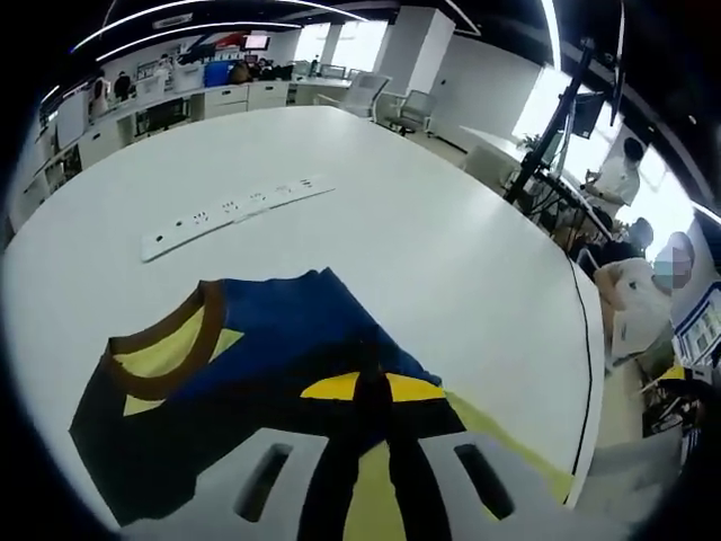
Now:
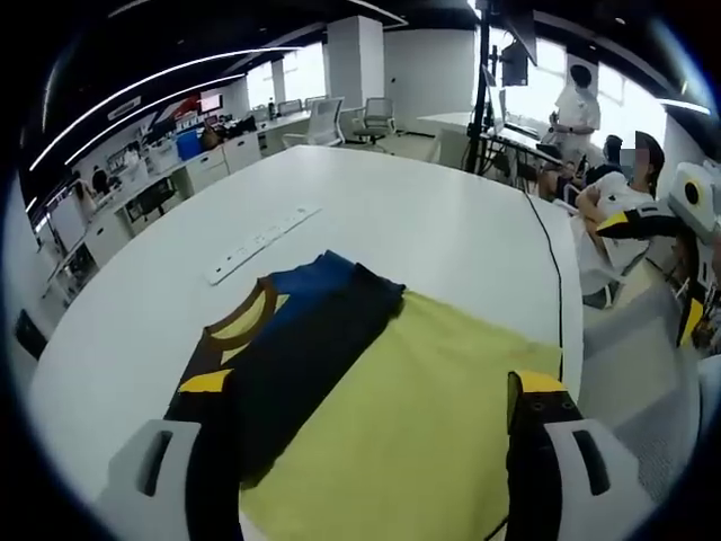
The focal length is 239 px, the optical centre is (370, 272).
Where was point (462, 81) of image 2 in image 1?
[511, 109]
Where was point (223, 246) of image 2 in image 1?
[183, 200]
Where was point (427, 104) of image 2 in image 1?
[468, 117]
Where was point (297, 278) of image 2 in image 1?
[264, 304]
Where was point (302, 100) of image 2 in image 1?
[347, 70]
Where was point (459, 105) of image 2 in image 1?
[500, 130]
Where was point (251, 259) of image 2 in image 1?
[208, 236]
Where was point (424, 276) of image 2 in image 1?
[461, 359]
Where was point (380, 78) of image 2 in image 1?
[431, 75]
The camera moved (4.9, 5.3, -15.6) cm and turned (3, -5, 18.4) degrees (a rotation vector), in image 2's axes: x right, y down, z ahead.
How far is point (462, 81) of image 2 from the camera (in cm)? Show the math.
Same point in image 1: (511, 109)
Lens distortion: too large to triangulate
Estimated depth ≈ 308.9 cm
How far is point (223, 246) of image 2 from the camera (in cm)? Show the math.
Same point in image 1: (183, 200)
Lens distortion: too large to triangulate
Estimated depth ≈ 43.7 cm
